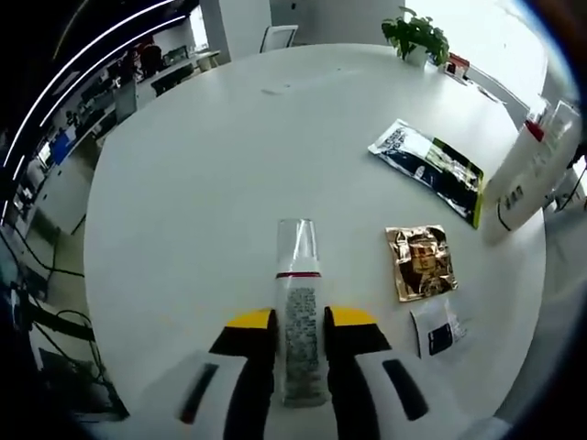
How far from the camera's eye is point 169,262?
14.7cm

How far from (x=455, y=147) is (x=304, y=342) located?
32.6 centimetres

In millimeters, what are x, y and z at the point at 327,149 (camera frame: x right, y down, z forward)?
(34, -79, 208)

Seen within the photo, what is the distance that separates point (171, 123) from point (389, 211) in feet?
1.39

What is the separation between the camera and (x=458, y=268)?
12.4 centimetres

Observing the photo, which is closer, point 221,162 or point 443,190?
point 443,190

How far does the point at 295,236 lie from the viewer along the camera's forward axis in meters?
0.13

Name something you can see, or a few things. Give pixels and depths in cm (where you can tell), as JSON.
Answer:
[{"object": "slim bottle", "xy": [298, 302], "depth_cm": 9.7}, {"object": "round white table", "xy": [220, 165], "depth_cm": 20.8}, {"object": "potted plant", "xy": [417, 37]}]

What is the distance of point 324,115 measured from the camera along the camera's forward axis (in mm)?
252

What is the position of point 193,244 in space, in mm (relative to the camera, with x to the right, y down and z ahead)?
(-93, 22, 156)

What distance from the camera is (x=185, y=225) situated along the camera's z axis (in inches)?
6.59

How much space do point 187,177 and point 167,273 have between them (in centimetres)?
11.9

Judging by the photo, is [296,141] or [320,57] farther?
[320,57]

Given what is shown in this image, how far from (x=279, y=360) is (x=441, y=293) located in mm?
131

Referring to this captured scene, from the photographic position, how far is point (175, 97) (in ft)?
1.39

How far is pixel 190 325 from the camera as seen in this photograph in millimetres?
118

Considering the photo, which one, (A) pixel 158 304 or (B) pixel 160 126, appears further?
(B) pixel 160 126

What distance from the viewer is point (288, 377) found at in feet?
0.26
